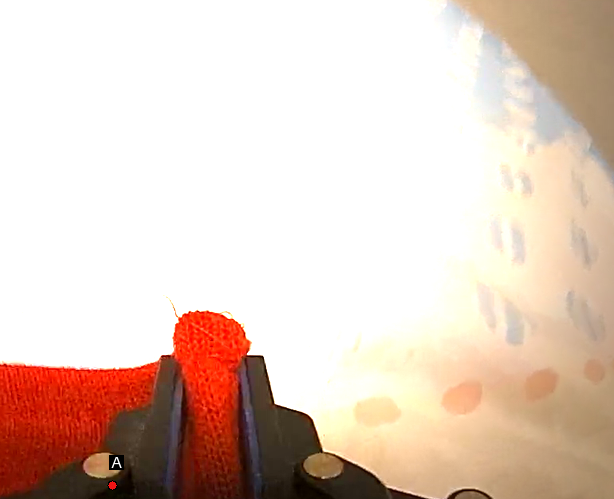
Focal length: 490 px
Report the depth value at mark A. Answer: ~6.4cm
